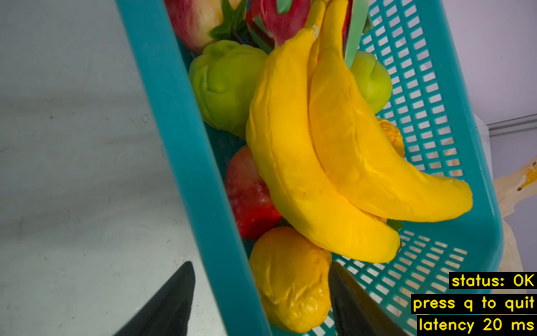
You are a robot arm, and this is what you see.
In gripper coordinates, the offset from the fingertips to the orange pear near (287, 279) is 16 mm right, 22 mm down and 12 mm forward.
